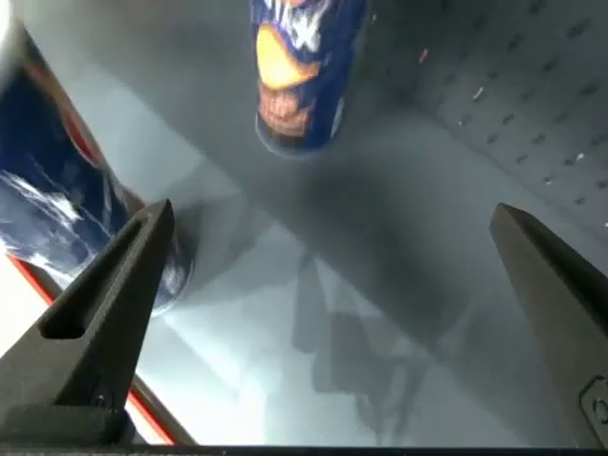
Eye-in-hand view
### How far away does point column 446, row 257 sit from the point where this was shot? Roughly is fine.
Approximately 31 cm.

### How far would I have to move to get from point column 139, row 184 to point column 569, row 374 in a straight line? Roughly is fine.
Approximately 31 cm.

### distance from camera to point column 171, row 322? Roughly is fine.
Approximately 28 cm.

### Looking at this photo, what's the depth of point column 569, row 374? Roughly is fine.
Approximately 9 cm.

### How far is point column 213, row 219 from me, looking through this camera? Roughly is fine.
Approximately 31 cm.

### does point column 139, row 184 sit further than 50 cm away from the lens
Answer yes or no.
No.

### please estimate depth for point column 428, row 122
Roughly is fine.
Approximately 35 cm.

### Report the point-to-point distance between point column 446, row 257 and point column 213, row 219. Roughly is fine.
Approximately 18 cm.

